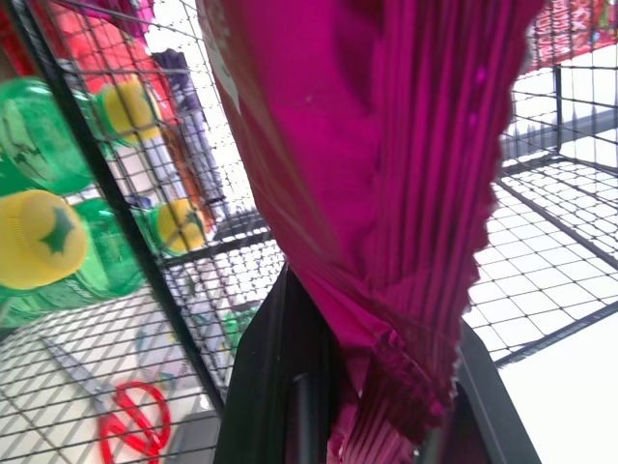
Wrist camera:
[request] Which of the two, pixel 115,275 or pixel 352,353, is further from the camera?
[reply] Pixel 115,275
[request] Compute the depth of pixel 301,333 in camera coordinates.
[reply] 7 cm
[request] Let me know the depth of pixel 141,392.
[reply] 42 cm
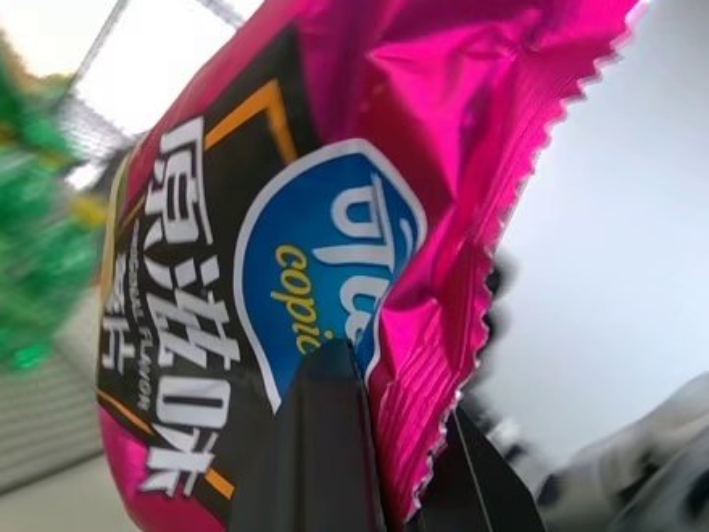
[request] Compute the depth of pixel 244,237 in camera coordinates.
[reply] 11 cm
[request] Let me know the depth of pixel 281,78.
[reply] 10 cm
